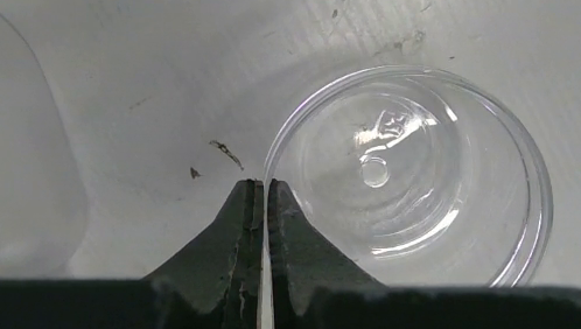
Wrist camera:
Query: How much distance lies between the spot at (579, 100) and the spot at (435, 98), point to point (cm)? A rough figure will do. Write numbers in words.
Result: Six centimetres
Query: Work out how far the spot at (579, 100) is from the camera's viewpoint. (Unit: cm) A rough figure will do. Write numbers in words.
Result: Twenty-one centimetres
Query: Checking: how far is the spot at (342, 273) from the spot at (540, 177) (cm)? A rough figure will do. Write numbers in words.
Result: Seventeen centimetres
